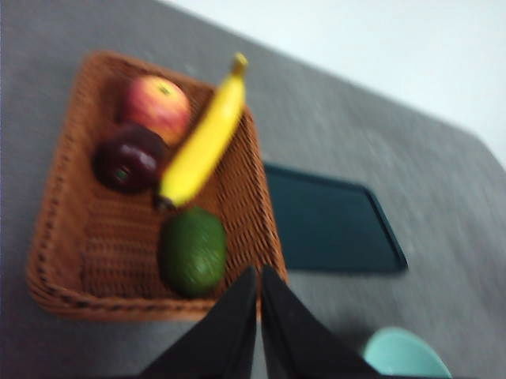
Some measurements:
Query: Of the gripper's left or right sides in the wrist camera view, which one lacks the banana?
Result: right
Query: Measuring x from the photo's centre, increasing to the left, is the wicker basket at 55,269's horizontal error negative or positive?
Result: positive
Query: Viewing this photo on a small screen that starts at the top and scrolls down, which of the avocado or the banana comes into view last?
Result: the avocado
